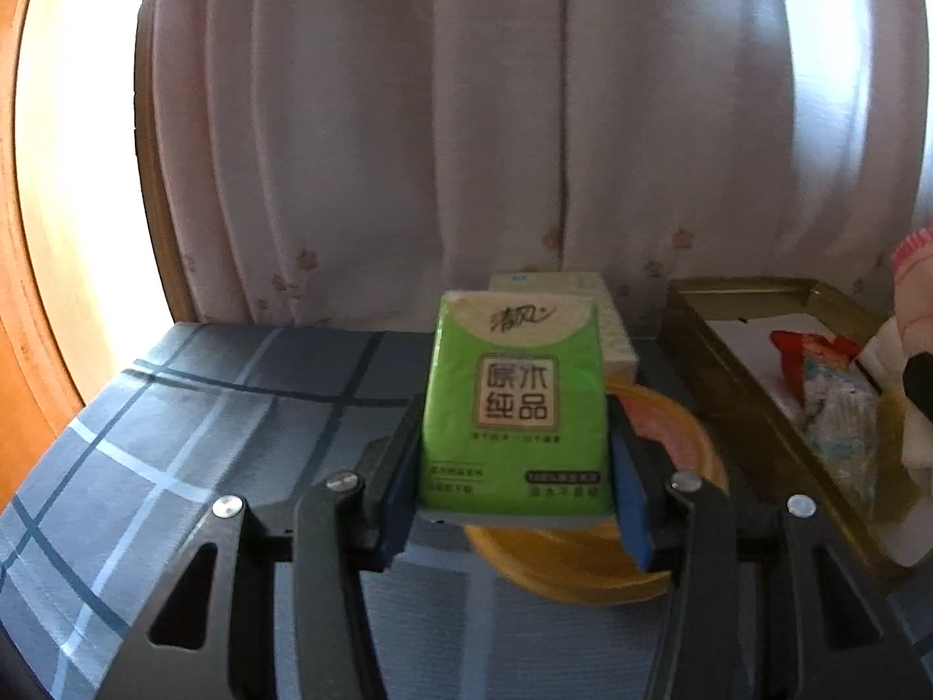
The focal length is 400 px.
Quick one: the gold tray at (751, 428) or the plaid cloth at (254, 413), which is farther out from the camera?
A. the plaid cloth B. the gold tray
A
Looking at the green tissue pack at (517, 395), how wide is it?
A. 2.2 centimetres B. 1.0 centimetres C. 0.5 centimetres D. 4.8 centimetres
D
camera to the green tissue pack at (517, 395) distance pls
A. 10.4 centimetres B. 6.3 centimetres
A
